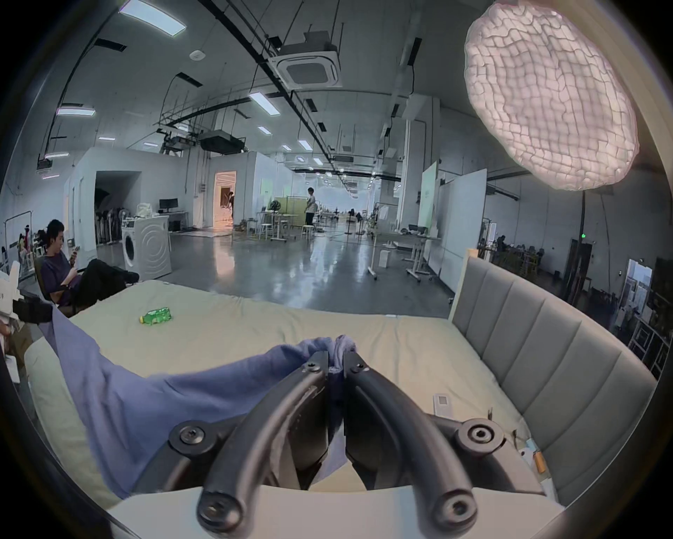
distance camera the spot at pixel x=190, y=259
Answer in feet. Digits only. 10.4
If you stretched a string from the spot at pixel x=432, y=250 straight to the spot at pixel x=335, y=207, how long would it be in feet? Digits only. 14.1
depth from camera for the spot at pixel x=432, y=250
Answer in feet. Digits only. 12.5
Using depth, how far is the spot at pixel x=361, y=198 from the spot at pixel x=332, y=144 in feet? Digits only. 8.9
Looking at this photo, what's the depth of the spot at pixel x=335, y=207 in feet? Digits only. 23.3
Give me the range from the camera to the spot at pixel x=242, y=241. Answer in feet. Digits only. 16.3
